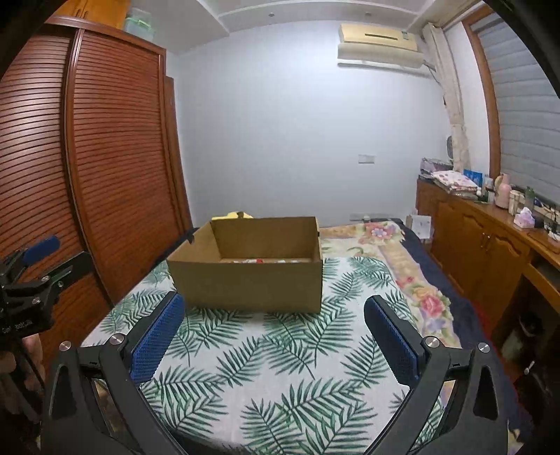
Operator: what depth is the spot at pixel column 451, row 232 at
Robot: approx. 4.3 ft
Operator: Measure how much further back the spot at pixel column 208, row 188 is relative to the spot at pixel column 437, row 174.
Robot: approx. 2.9 ft
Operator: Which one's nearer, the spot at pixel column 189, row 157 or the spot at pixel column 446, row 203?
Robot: the spot at pixel column 446, row 203
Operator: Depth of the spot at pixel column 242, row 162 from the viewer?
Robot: approx. 7.1 ft
